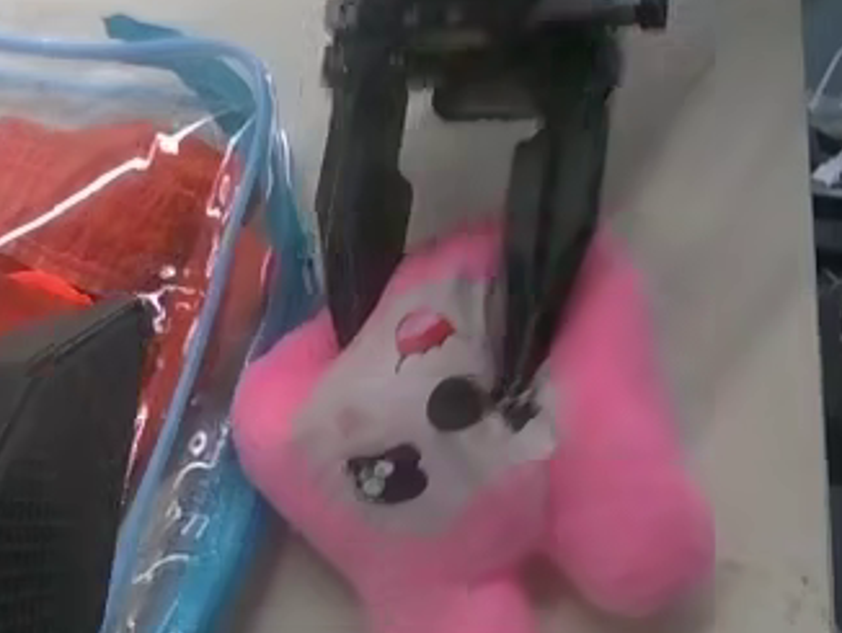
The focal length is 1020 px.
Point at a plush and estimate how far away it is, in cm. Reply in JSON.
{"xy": [427, 487], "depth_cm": 21.4}
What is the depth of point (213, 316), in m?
0.246
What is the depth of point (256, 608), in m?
0.224
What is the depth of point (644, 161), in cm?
28.4
